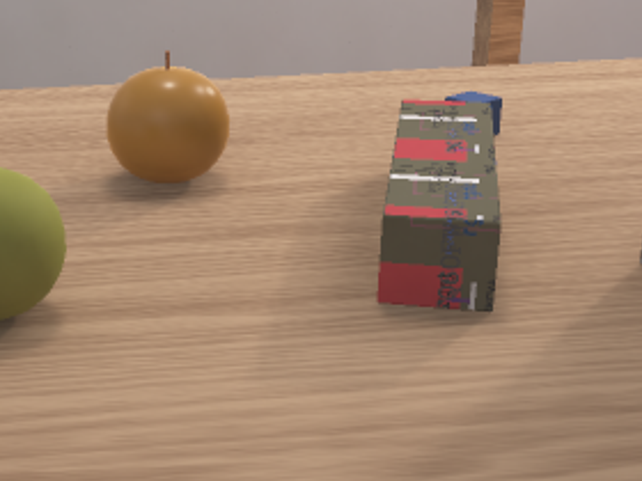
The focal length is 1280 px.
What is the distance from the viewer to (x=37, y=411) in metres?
0.46

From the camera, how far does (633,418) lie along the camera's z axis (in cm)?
48.0

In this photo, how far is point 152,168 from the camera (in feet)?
2.25

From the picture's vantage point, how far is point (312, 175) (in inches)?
28.87
